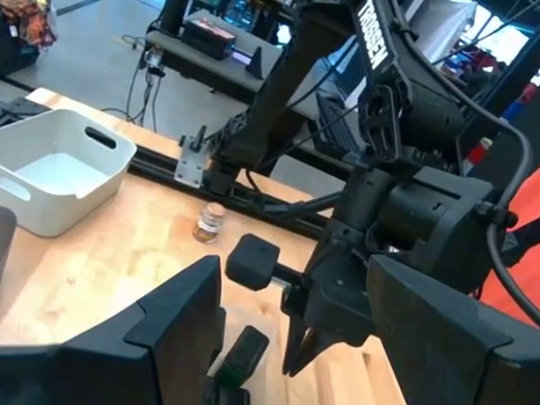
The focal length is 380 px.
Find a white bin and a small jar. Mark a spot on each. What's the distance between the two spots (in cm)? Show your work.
White bin: at (50, 161), depth ≈ 59.0 cm
Small jar: at (210, 225), depth ≈ 59.6 cm
Difference in the image plane ≈ 27.2 cm
Depth difference = 59.6 - 59.0 = 0.6 cm
Distance = √(difference in the image plane² + depth difference²) = √(27.2² + 0.6²) = 27.2 cm
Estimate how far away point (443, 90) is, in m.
0.311
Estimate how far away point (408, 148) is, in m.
0.283
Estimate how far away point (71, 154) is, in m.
0.620
